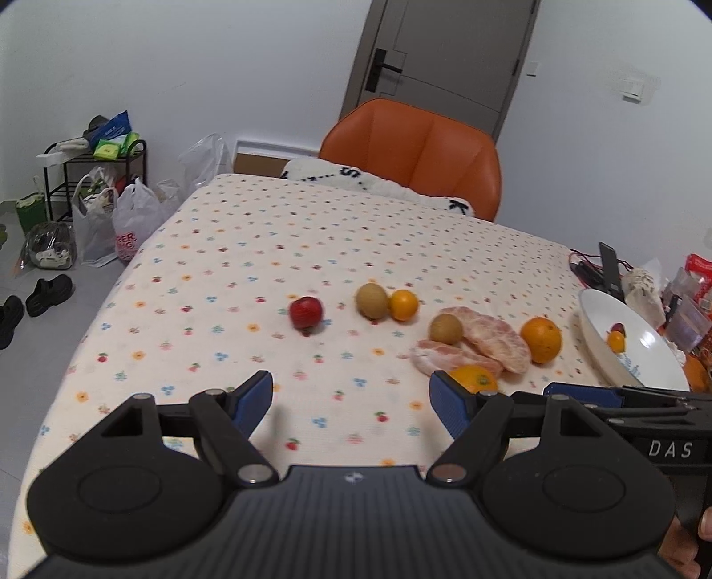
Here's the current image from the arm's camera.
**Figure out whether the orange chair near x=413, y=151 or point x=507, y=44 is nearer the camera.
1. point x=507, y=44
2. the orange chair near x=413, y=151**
2. the orange chair near x=413, y=151

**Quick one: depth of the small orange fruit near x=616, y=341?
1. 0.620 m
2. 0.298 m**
2. 0.298 m

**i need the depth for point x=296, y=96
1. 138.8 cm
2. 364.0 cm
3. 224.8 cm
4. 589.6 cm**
1. 138.8 cm

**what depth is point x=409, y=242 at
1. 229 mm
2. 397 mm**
2. 397 mm

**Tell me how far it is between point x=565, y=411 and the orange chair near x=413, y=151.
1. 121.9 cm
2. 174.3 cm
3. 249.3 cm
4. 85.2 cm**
4. 85.2 cm

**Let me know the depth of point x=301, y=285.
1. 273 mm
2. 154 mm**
1. 273 mm

